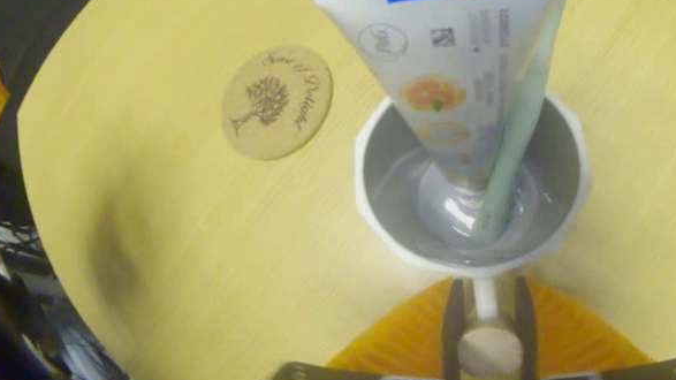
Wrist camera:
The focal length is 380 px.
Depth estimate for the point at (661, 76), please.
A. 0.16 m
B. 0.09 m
A
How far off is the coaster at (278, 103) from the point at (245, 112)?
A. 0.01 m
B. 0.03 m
B
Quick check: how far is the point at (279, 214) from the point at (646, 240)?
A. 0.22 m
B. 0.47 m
A
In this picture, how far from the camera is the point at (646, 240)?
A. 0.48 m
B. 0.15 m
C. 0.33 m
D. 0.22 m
B
